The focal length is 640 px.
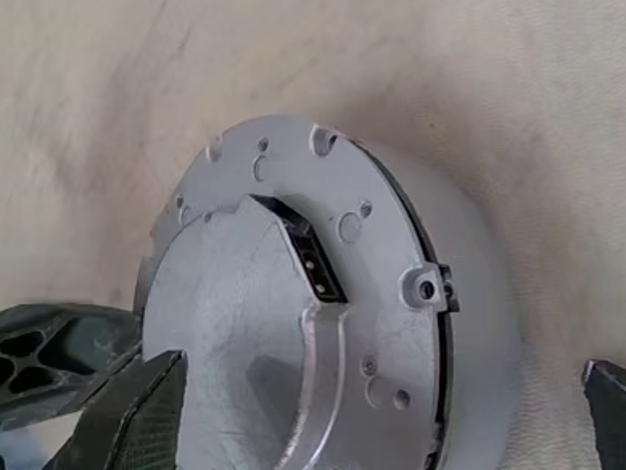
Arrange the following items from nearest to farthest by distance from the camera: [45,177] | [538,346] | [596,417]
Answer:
[596,417] → [538,346] → [45,177]

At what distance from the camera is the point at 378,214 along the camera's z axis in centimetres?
10.4

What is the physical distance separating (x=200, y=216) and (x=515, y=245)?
0.061 m

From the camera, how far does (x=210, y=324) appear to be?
0.404ft

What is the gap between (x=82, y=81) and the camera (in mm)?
253

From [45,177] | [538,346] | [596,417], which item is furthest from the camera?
[45,177]

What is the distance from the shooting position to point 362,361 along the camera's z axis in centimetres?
10.4

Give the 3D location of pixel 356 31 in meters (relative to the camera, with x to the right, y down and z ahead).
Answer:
(0.010, -0.048, 0.154)

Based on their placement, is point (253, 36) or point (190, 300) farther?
point (253, 36)

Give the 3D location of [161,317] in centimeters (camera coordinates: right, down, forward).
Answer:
(-3.3, 1.8, 13.5)

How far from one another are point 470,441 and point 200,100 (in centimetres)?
13.4

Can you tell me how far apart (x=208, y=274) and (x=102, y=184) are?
0.427 ft

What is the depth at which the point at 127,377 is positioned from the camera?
90mm

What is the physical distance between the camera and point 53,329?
13.2cm

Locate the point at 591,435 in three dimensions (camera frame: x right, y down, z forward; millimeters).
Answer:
(47, 34, 106)

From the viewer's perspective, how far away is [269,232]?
0.112 m

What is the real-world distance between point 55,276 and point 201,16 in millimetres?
125

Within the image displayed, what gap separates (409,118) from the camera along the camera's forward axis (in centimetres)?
14.0

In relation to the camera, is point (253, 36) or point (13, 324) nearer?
point (13, 324)

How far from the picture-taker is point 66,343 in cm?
13.3

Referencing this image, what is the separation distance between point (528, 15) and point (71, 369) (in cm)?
11.7

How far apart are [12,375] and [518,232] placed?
0.360 ft

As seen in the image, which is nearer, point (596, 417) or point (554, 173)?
point (596, 417)
